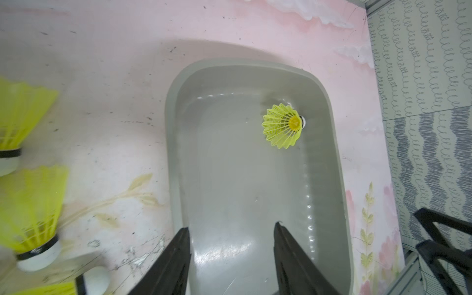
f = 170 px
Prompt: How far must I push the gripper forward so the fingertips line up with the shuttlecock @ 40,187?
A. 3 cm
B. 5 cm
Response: B

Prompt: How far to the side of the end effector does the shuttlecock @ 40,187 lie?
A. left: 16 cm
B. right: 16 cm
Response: A

